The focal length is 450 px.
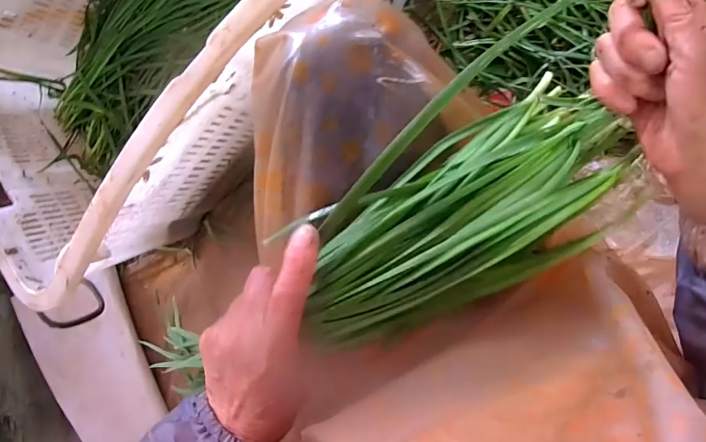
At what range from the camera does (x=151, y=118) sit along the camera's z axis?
0.348 metres

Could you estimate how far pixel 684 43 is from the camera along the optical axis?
156 mm

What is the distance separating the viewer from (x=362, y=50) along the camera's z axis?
244 millimetres

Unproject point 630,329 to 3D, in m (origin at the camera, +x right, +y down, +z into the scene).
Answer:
(0.130, 0.050, 0.175)

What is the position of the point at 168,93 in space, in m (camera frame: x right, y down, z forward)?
(-0.158, -0.107, 0.342)

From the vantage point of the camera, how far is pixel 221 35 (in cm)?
32.9

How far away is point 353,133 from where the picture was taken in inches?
10.18

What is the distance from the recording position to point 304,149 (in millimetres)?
264

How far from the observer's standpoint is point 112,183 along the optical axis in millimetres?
360

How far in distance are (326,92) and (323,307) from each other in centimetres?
12.3

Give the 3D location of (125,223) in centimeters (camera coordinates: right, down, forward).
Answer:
(-26.9, -0.2, 47.3)

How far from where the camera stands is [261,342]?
0.253m

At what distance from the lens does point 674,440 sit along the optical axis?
12.6cm
